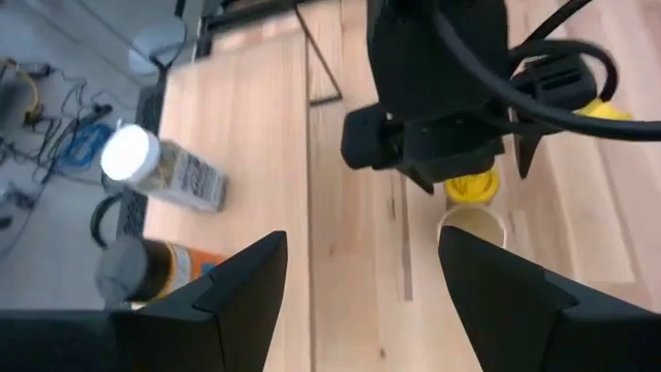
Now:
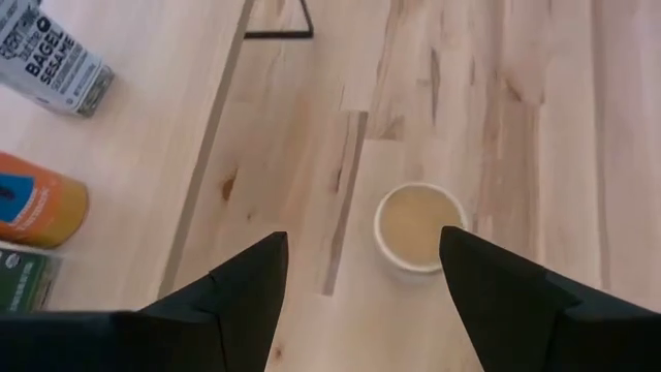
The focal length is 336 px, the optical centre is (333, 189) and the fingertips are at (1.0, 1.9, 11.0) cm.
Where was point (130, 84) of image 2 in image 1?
[241, 182]
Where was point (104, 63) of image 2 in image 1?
[224, 173]
